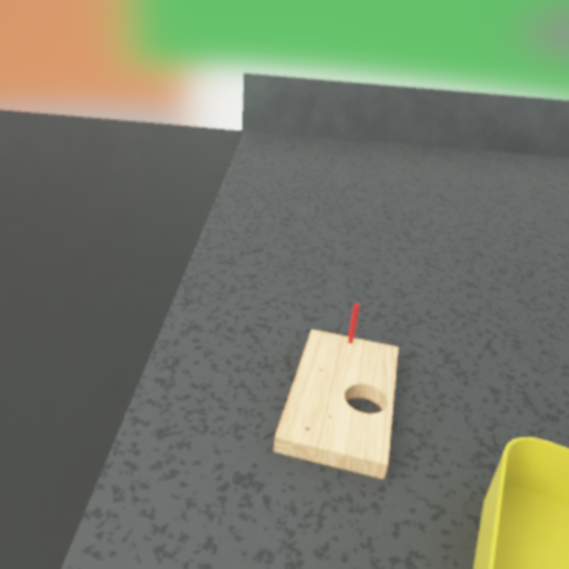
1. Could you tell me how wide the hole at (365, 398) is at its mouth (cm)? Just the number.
4.4
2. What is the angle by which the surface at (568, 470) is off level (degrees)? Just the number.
90
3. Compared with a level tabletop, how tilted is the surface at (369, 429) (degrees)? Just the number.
0
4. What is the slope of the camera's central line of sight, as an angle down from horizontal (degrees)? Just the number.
30
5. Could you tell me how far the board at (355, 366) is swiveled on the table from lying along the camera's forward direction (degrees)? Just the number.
11
